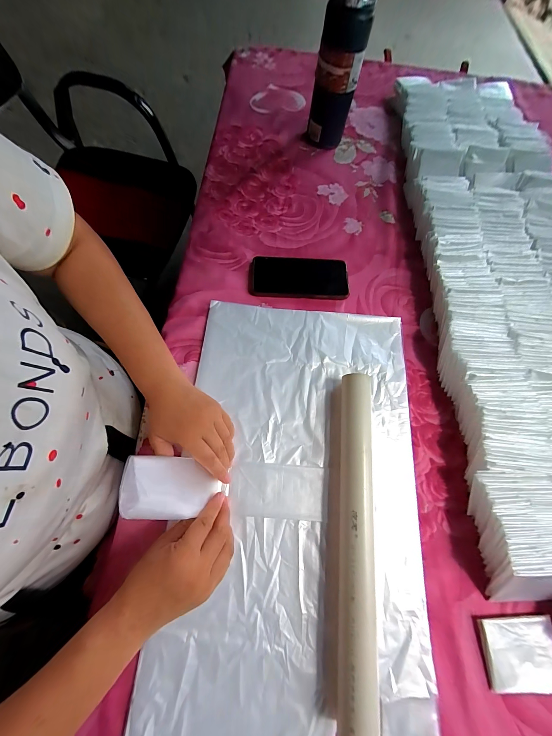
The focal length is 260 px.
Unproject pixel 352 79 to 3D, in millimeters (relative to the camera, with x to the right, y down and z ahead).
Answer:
(126, -477, 427)

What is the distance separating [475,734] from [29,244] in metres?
0.636

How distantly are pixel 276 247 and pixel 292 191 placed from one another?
0.139 metres

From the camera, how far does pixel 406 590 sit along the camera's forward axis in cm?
29.5

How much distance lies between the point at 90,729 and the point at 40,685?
0.106 m

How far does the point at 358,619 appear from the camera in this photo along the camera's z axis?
25.8 centimetres

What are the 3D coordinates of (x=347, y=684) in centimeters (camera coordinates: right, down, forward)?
(6.8, 29.8, 24.4)

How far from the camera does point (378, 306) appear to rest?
1.463 ft

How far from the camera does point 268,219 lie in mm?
485

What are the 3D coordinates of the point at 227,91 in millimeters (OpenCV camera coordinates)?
(-107, -614, 575)

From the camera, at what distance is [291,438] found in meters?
0.351

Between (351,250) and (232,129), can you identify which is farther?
(232,129)

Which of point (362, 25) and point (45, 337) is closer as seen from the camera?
point (45, 337)

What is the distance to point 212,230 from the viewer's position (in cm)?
46.9

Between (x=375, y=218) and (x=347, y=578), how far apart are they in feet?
1.863

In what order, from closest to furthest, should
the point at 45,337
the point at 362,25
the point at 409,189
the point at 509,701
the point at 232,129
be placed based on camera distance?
the point at 45,337
the point at 509,701
the point at 362,25
the point at 409,189
the point at 232,129

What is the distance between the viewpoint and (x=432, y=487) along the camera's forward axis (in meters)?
0.342

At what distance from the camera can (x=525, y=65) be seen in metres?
1.093

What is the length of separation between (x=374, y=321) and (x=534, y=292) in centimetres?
25.1

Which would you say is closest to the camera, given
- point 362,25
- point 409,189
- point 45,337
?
point 45,337

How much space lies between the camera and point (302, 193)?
0.507 m

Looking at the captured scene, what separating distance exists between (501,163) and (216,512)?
749mm

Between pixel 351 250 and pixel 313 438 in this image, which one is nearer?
pixel 313 438
